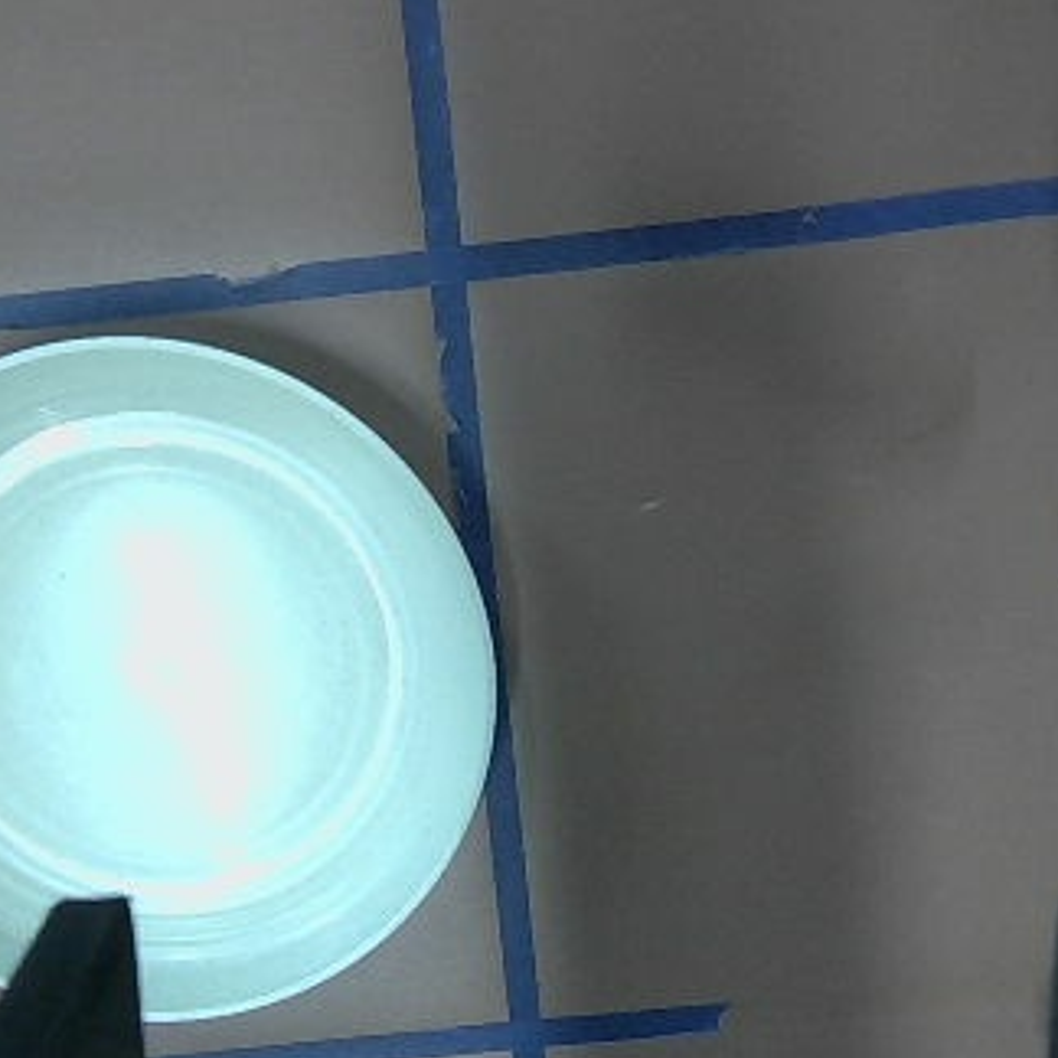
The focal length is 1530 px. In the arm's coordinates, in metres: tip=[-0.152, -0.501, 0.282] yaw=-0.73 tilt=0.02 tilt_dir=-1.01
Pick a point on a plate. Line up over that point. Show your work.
Plate: pixel (135, 631)
Where the gripper would land: (530, 491)
Gap right in the image ≈ -0.114 m
Gap up in the image ≈ -0.038 m
Image right, in the arm's axes = (cos(yaw), sin(yaw)) = (cos(-0.73), sin(-0.73)) = (0.745, -0.667)
Image up, in the arm's axes = (-sin(yaw), cos(yaw)) = (0.667, 0.745)
Move = gap right · image right + gap up · image up = -0.114 · (0.745, -0.667) + (-0.038) · (0.667, 0.745) = (-0.110, 0.048) m
Goal = tip + move = (-0.152, -0.501) + (-0.110, 0.048) = (-0.262, -0.453) m
Length of the move = √((-0.110)² + 0.048²) = 0.120 m
Lined up to begin with (within 0.02 m)? 0.120 ≥ 0.02, so no
